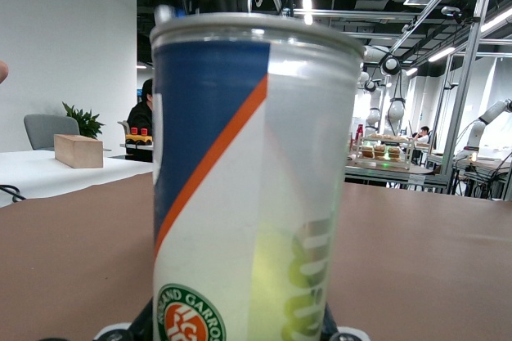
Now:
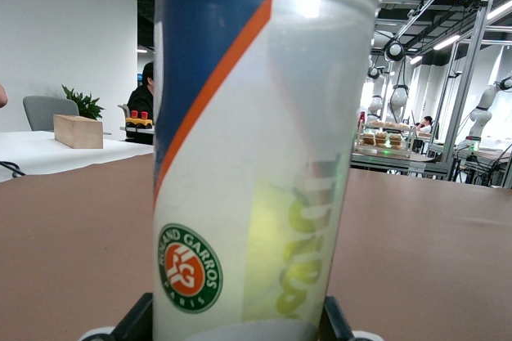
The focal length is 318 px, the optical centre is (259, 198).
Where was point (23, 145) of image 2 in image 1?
[23, 165]
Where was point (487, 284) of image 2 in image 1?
[491, 309]
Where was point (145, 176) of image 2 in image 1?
[145, 197]
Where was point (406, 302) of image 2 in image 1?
[411, 331]
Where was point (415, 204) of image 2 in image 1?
[415, 220]
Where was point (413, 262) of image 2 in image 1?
[416, 286]
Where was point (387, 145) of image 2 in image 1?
[386, 157]
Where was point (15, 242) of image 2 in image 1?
[15, 274]
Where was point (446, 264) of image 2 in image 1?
[449, 287]
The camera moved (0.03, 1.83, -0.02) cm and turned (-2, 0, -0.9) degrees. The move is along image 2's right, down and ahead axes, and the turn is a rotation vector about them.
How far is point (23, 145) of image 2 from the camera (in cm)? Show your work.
Same point in image 1: (23, 165)
Lens distortion: small
With the camera's turn undone = (23, 165) rotated by (2, 0, 0.9) degrees = (23, 150)
Parallax in y = 150 - 145 = 5 px, too small to triangulate
Estimated depth ≈ 101.3 cm
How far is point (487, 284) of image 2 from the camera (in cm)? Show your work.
Same point in image 1: (491, 309)
Lens distortion: small
With the camera's turn undone = (491, 309) rotated by (2, 0, 0.9) degrees = (487, 300)
Parallax in y = 300 - 284 = 16 px
Pixels from centre = 300 - 198 = 102 px
Depth = (focal length · move down - pixels from centre · move ahead) / parallax = (318 · 1.83 - 102 · (-0.02)) / 16 = (581.94 - (-2.04)) / 16 = 583.98 / 16 = 36.5 cm
